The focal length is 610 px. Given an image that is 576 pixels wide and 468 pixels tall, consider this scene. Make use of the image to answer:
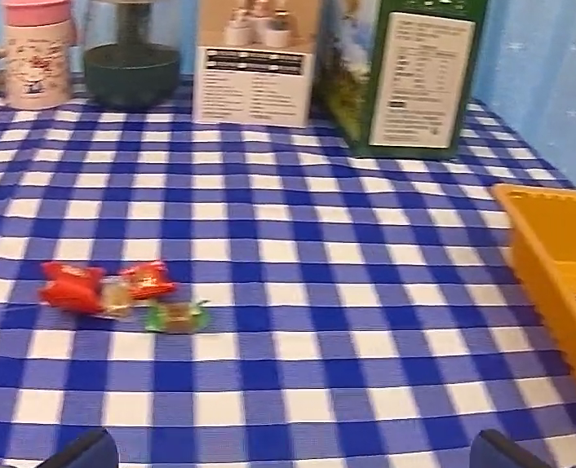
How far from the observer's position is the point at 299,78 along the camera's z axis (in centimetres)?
68.3

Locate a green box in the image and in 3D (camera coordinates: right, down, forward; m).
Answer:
(405, 55), at (0.119, -0.184, 0.601)

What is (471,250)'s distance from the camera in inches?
20.90

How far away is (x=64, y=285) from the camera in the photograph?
15.55 inches

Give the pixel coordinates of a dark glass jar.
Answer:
(132,39)

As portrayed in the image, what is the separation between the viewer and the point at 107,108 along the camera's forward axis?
709 millimetres

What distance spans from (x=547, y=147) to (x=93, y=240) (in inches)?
32.03

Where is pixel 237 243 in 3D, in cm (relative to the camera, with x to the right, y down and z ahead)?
(-4.2, 0.7, 50.0)

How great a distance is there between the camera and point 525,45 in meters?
0.906

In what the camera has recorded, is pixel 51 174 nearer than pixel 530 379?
No

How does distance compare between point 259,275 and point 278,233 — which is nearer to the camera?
point 259,275

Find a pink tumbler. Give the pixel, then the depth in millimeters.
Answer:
(36, 47), 665 millimeters

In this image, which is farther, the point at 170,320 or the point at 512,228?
the point at 512,228

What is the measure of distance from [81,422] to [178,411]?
5.9 centimetres

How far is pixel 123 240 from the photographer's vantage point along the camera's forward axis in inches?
19.20

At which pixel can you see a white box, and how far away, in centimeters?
[259, 39], 65.5 centimeters

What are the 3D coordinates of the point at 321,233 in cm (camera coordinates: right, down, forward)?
(2.9, -0.1, 52.6)

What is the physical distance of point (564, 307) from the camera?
1.327 feet

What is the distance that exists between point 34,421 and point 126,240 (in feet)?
0.632

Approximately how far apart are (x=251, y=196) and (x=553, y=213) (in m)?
0.276

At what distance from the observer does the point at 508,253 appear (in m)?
0.536
